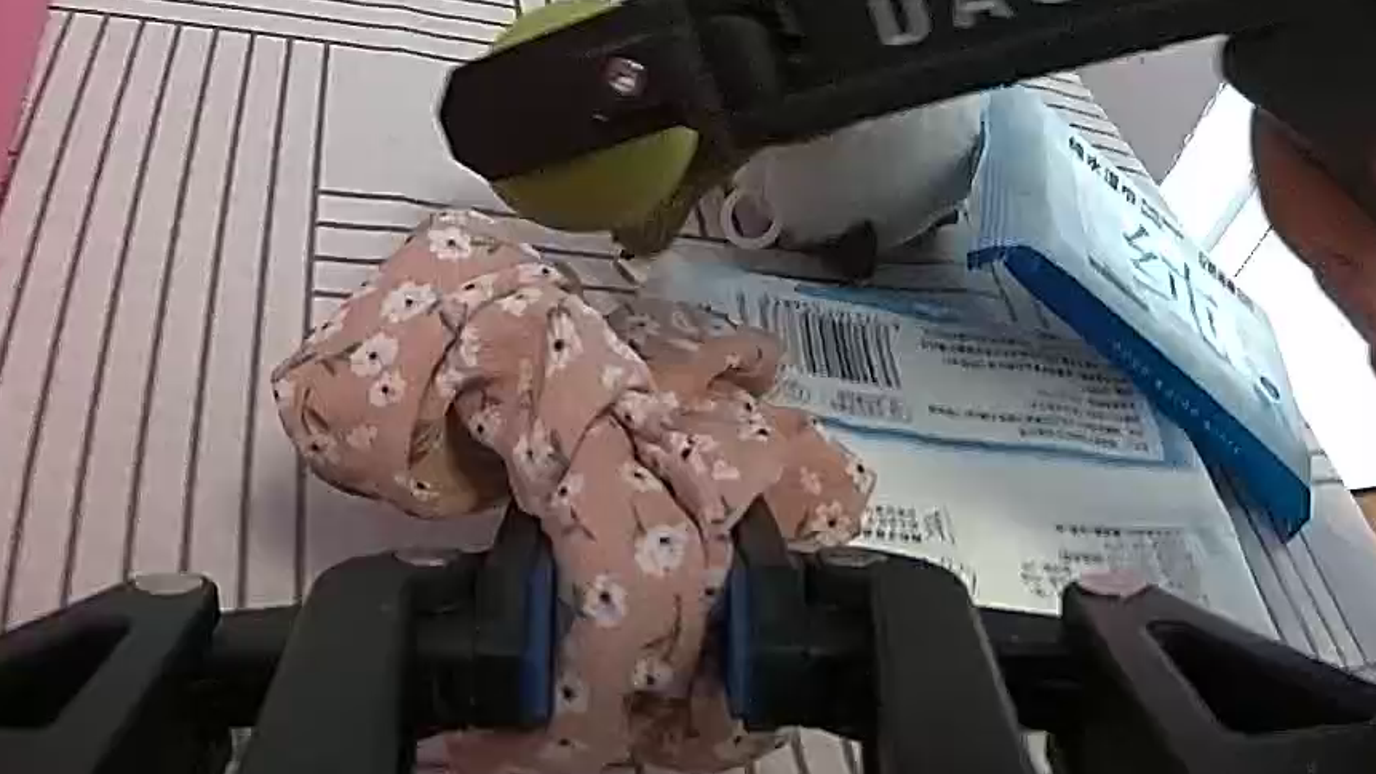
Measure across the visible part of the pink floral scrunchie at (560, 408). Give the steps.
Real size ≈ 7.9 cm
Opposite edges: (460, 210), (732, 766)
Apparent size = √((732 - 460)² + (766 - 210)²) = 619 px
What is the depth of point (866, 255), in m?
0.290
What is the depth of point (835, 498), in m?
0.143
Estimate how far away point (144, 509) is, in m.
0.193
